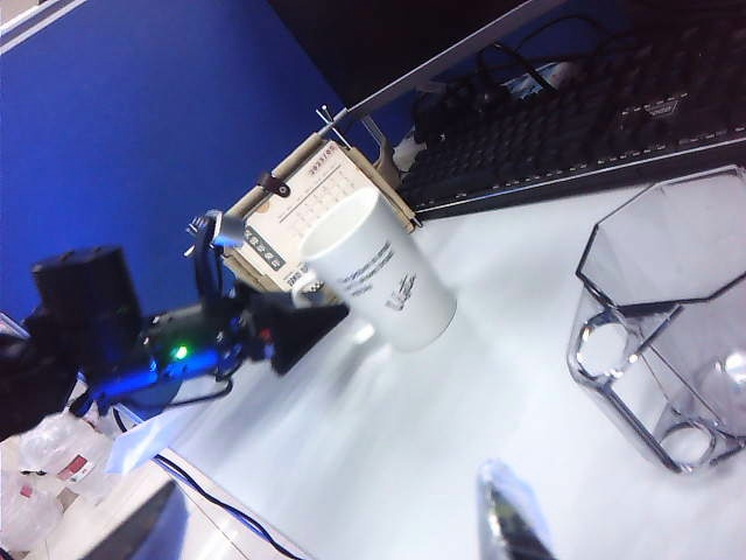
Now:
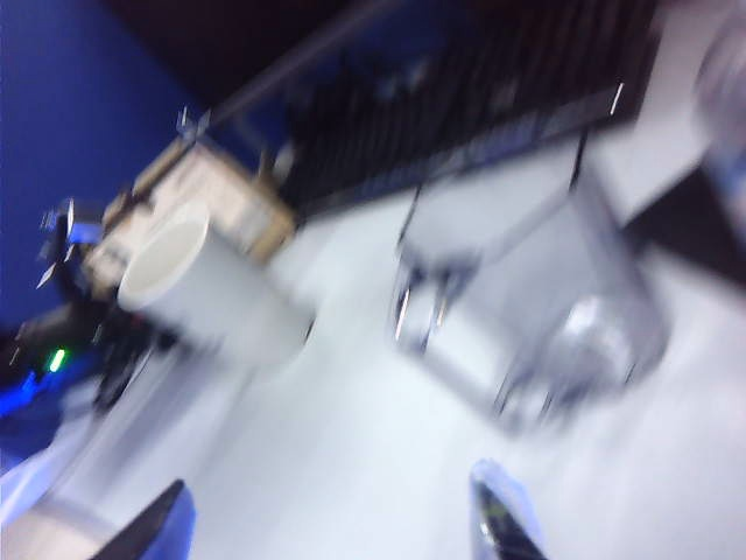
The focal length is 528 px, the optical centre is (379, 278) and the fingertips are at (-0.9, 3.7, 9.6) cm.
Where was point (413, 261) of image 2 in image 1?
[598, 301]
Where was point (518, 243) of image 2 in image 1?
[719, 294]
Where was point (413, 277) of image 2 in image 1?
[595, 313]
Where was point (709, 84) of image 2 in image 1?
out of view
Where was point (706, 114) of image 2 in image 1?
out of view
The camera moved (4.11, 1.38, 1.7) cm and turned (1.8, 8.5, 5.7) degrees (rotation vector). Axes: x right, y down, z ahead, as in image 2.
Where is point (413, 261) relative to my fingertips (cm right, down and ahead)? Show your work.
Same point in image 1: (598, 301)
Lens distortion: small
With the camera's turn undone = (598, 301) rotated by (-1.8, -8.5, -5.7) degrees = (513, 299)
Disparity in x = 513 − 413 = 100 px
Pixels from centre = 513 − 379 = 134 px
Depth = (focal length × move right − pixels from centre × move ahead) ÷ disparity = (528 × 4.11 − 134 × 1.7) ÷ 100 = (2170.08 − 227.8) ÷ 100 = 1942.28 ÷ 100 = 19.4 cm
Right of the camera = (x − centre x) × depth ÷ focal length = (413 − 379) × 19.4 ÷ 528 = 1.2 cm
Down from the camera = (y − centre y) × depth ÷ focal length = (261 − 278) × 19.4 ÷ 528 = -0.6 cm
From the fingertips = (right, down, depth) − fingertips = (1.2, -0.6, 19.4) − (-0.9, 3.7, 9.6) = (2.1, -4.3, 9.8) cm
Between the fingers? no
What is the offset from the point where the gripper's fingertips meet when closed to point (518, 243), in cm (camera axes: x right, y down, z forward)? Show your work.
Same point in image 1: (719, 294)
Lens distortion: small
With the camera's turn undone = (719, 294) rotated by (-1.8, -8.5, -5.7) degrees = (618, 281)
Disparity in x = 618 − 518 = 100 px
Pixels from centre = 618 − 379 = 239 px
Depth = (focal length × move right − pixels from centre × move ahead) ÷ disparity = (528 × 4.11 − 239 × 1.7) ÷ 100 = (2170.08 − 406.3) ÷ 100 = 1763.78 ÷ 100 = 17.6 cm
Right of the camera = (x − centre x) × depth ÷ focal length = (518 − 379) × 17.6 ÷ 528 = 4.6 cm
Down from the camera = (y − centre y) × depth ÷ focal length = (243 − 278) × 17.6 ÷ 528 = -1.2 cm
From the fingertips = (right, down, depth) − fingertips = (4.6, -1.2, 17.6) − (-0.9, 3.7, 9.6) = (5.5, -4.9, 8.0) cm
Between the fingers? no
